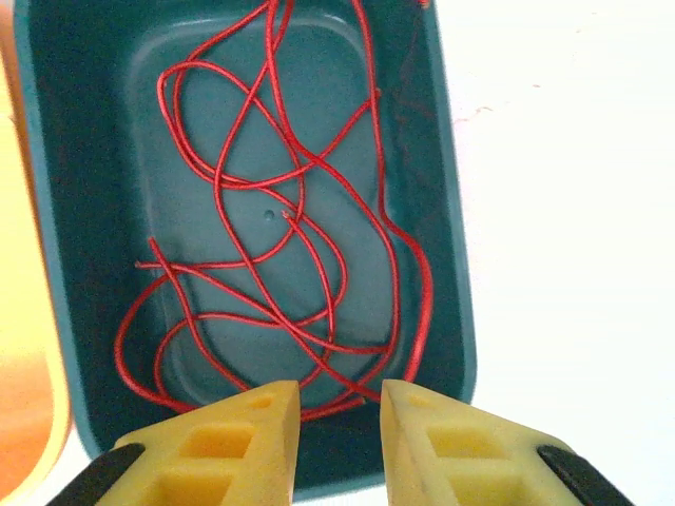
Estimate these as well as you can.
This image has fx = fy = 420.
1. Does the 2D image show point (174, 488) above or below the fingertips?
Below.
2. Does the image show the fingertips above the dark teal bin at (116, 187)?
No.
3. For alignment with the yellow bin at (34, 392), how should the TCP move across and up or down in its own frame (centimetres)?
Left: 16.2 centimetres and down: 9.2 centimetres.
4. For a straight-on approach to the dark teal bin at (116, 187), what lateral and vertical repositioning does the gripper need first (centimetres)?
Left: 11.2 centimetres and up: 0.9 centimetres.
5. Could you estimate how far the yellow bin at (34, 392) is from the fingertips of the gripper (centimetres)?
~20.8 centimetres.
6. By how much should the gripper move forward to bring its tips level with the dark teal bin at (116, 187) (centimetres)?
~12.9 centimetres.
